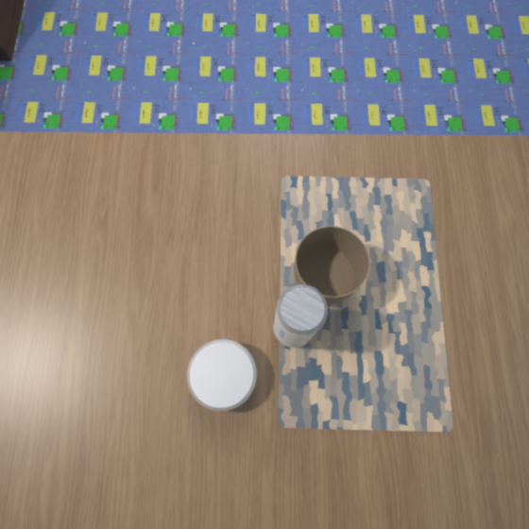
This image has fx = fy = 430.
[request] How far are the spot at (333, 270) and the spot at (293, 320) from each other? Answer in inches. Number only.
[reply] 7
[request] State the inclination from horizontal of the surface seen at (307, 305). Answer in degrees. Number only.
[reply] 0
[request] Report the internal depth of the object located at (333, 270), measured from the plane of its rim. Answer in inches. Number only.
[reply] 3
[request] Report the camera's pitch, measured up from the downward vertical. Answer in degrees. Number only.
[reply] 17
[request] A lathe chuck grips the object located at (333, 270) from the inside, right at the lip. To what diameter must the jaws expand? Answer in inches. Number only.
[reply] 3
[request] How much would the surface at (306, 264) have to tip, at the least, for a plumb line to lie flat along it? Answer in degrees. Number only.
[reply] 90
